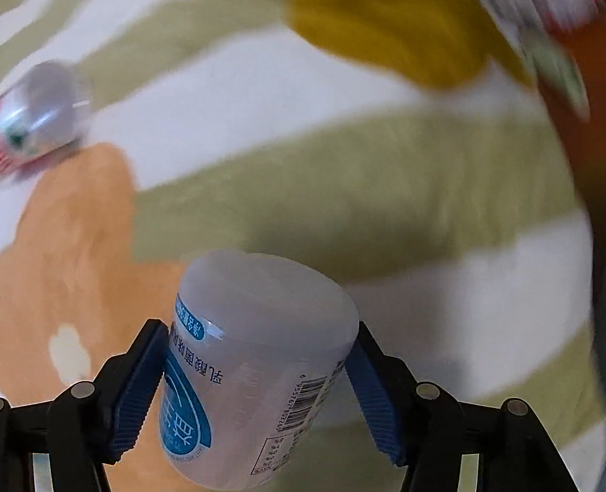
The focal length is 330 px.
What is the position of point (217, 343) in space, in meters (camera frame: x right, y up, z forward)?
(-0.020, -0.024, 0.075)

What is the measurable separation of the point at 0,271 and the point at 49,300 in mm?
79

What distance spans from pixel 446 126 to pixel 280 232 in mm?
96

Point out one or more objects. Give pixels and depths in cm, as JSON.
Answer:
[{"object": "striped blanket", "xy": [364, 172], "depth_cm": 14.2}, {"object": "red-labelled bottle", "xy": [25, 118], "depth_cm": 13.3}, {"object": "white cup", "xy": [256, 370], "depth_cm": 7.5}]

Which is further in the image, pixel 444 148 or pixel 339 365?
pixel 444 148

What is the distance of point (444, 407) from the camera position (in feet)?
0.23

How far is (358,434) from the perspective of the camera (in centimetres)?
13.5

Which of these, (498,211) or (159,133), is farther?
(159,133)

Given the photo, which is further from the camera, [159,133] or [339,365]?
[159,133]

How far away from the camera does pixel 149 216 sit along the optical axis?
163 millimetres

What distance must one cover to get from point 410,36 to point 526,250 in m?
0.12

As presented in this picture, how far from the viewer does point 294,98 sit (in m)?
0.15

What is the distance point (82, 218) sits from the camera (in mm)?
170

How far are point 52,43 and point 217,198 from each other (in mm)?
260

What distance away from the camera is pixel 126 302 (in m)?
0.16

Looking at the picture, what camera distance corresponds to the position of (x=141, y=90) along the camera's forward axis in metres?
0.17

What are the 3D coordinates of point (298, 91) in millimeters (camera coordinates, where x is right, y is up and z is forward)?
(-1, 76, 151)

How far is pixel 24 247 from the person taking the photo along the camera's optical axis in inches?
7.10
